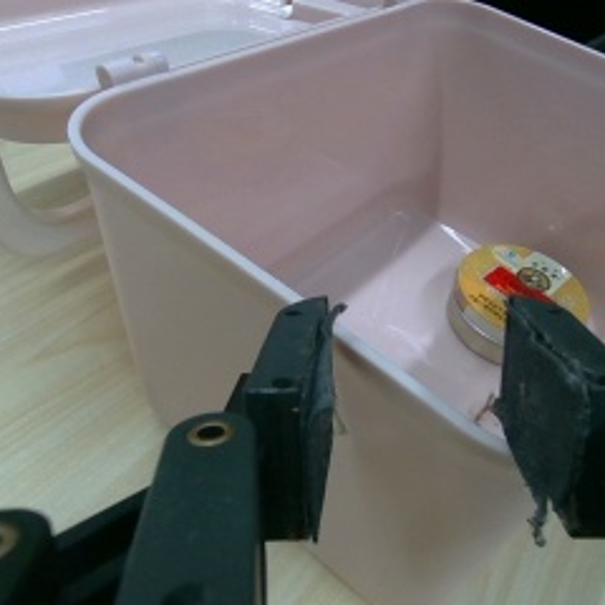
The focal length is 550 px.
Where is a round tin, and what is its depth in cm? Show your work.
Pixel: (502, 270)
Opposite edges: (453, 322), (565, 269)
Size in pixels = √((565 - 453)² + (322 - 269)²) = 124 px
True size ≈ 6.6 cm
Distance = focal length × true size / size in pixels = 550 × 6.6 / 124 = 29.3 cm
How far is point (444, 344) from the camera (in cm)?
27.2
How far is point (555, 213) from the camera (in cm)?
29.0
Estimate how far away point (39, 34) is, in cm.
27.2
